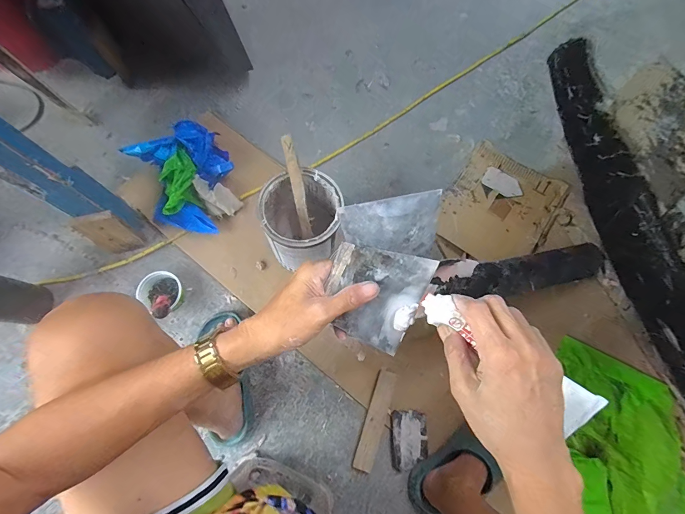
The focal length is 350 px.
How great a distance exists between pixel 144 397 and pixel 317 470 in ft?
1.76

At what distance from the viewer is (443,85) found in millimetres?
1005

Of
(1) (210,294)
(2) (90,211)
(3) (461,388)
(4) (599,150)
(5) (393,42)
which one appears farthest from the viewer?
(5) (393,42)

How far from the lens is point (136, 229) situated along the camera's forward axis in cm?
77.3

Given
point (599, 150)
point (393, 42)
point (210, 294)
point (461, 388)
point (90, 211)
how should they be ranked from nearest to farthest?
1. point (461, 388)
2. point (90, 211)
3. point (210, 294)
4. point (599, 150)
5. point (393, 42)

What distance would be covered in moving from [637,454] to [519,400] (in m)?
0.74

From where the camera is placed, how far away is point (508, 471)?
25.1cm

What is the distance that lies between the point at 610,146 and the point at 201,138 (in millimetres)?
1067

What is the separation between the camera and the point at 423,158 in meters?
0.92

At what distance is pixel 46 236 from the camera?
33.47 inches

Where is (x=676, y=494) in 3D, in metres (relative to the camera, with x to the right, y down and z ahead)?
(0.682, 0.485, 0.705)

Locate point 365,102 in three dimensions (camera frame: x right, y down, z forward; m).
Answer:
(0.066, -0.436, 0.975)

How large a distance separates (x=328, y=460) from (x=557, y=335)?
570 millimetres

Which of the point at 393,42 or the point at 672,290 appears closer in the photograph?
the point at 672,290

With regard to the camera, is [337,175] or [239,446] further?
[337,175]

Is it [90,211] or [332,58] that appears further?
[332,58]

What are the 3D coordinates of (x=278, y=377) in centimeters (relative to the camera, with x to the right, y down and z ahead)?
(-14.0, 26.3, 75.6)

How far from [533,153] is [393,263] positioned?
0.83 m

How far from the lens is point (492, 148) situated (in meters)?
0.95

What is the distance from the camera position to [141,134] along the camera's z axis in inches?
35.74

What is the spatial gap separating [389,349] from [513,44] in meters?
1.12

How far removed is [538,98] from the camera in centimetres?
99.1

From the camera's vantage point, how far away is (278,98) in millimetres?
980
